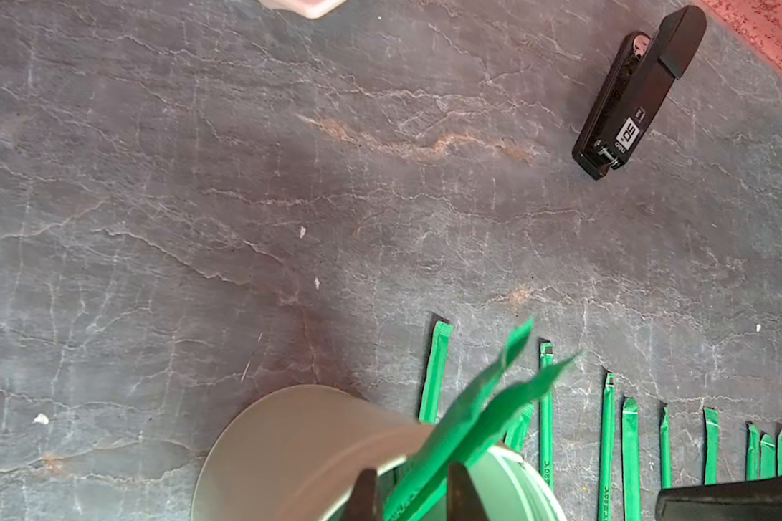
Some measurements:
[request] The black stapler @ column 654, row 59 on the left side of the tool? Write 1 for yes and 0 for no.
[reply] 0
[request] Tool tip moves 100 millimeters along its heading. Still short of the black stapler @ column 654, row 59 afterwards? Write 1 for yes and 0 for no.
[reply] 1
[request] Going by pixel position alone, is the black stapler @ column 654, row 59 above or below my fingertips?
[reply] above
